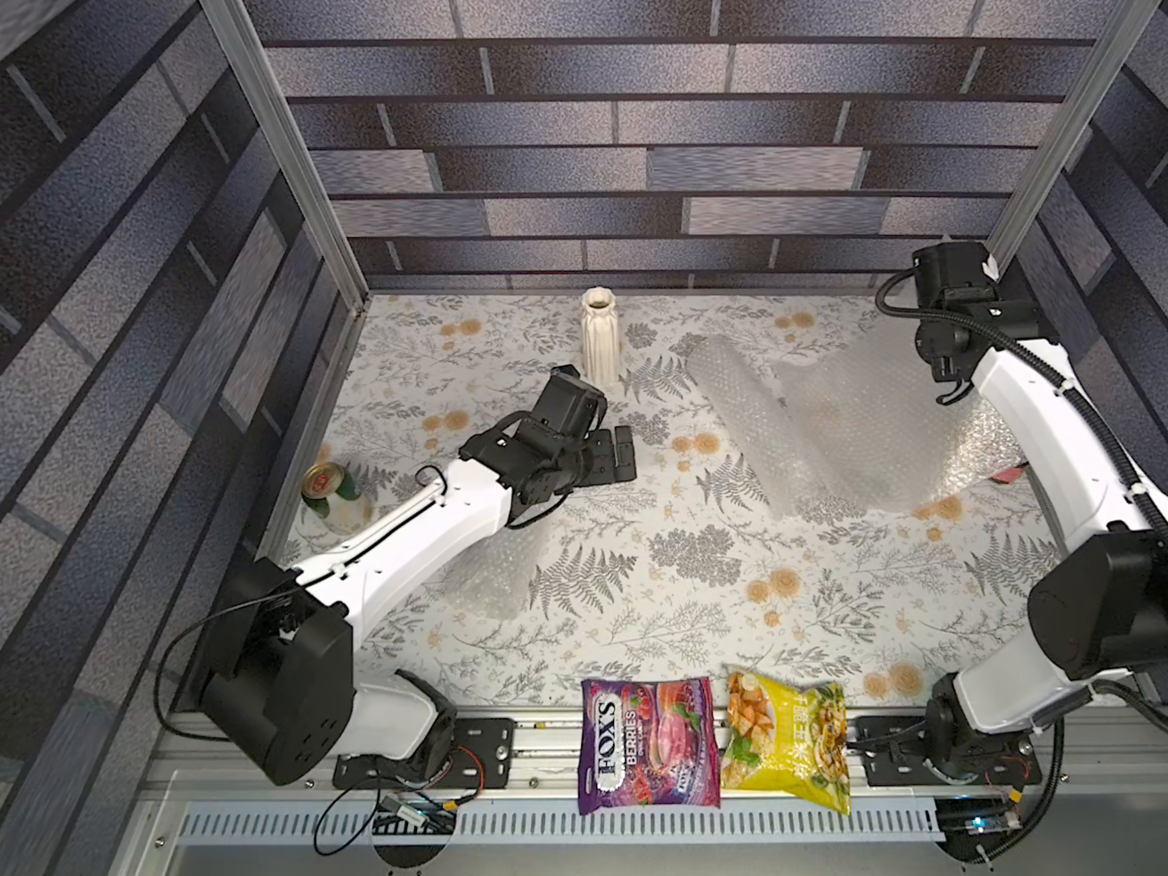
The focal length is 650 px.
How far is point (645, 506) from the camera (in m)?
0.963
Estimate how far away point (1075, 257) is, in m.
1.002
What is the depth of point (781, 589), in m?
0.884
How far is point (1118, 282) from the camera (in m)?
0.901
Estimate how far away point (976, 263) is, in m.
0.648
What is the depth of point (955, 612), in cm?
86.4
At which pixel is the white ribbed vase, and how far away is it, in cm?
(601, 341), 101.4 cm
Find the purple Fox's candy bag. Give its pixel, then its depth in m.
(644, 740), 0.739 m
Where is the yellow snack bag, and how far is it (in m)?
(780, 736), 0.736 m
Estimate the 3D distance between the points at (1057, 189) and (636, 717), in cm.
101.3
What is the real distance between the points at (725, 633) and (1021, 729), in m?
0.336
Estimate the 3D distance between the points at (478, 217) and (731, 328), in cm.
49.5
